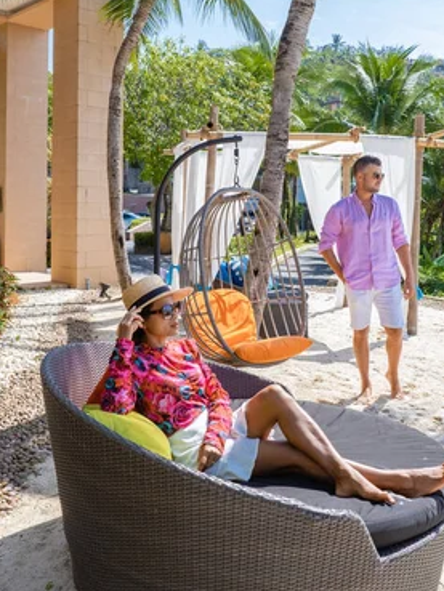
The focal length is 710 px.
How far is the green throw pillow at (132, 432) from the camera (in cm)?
246.1
